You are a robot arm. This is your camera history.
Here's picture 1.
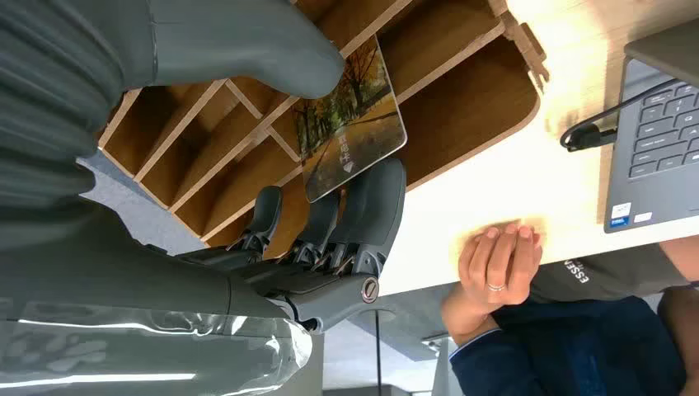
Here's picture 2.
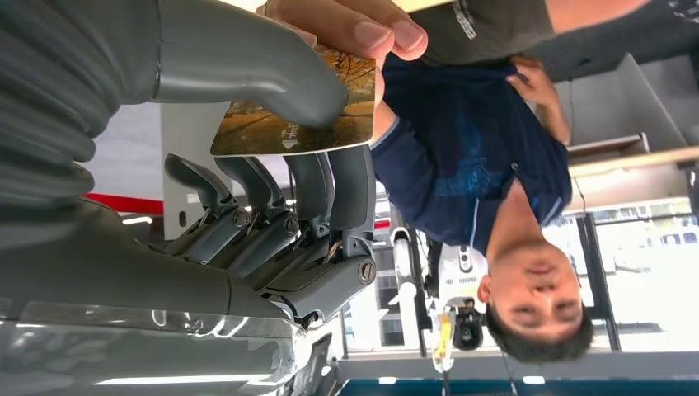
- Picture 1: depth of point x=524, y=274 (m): 0.37
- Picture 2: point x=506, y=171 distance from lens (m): 0.68
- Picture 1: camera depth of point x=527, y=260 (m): 0.37
